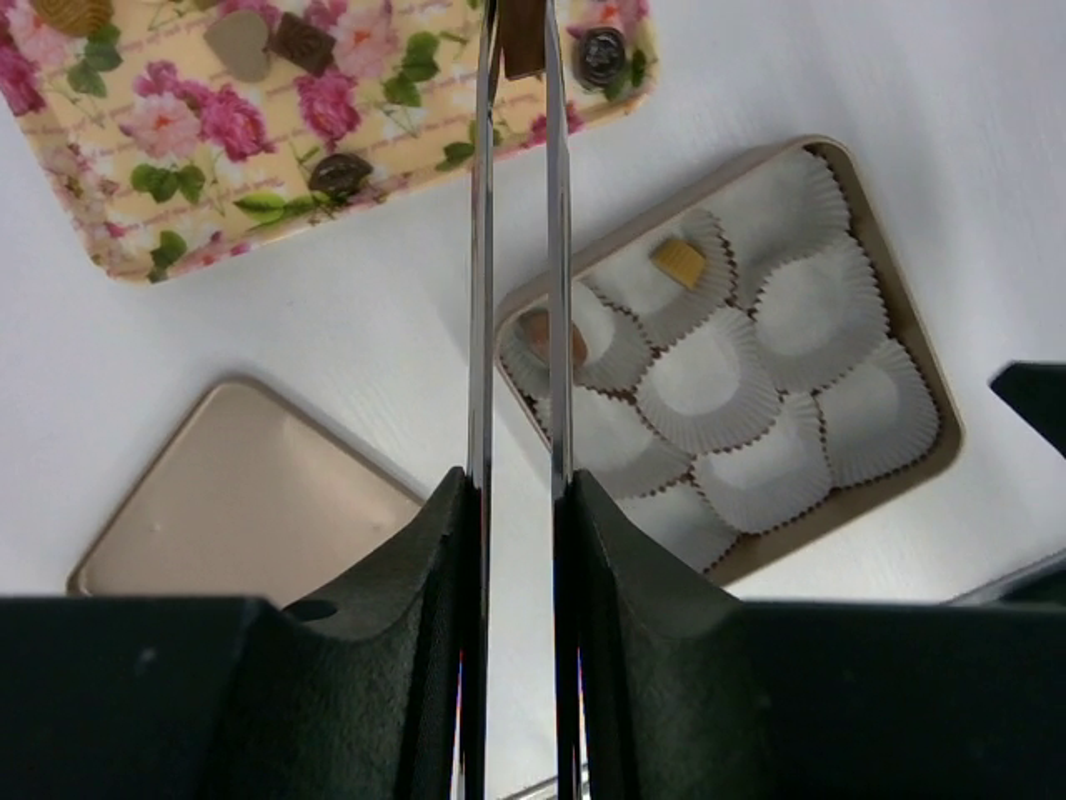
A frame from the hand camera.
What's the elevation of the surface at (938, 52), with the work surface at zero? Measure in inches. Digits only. 0.0
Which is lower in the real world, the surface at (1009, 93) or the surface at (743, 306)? surface at (1009, 93)
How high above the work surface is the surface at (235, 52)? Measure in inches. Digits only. 0.7
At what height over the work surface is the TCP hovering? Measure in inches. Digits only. 8.4
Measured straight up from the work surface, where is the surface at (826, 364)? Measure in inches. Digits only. 0.7
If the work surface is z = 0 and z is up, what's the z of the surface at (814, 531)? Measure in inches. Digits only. 1.9
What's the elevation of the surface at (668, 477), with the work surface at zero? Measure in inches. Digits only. 1.1
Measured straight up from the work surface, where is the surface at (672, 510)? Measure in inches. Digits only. 0.7
